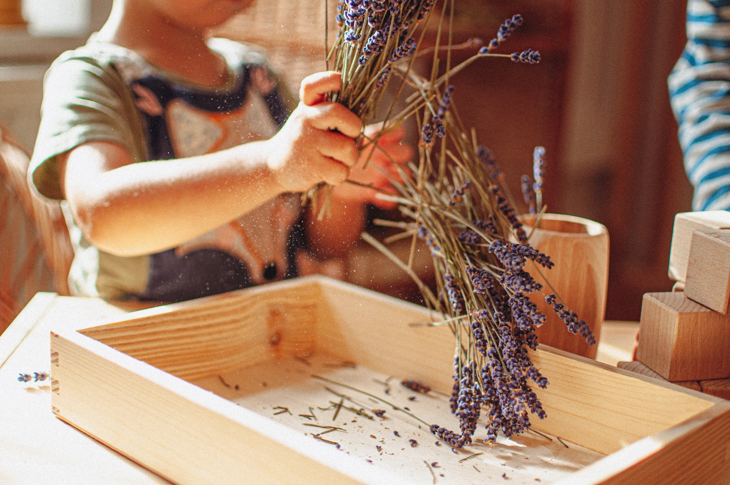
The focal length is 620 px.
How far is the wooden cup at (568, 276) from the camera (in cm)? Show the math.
Edge pixels: (571, 215), (563, 350)
Actual span ≈ 12.7 cm
Span in the image = √((571 - 563)² + (350 - 215)²) = 135 px
Depth = focal length · actual span / span in the image = 620 · 12.7 / 135 = 58.3 cm
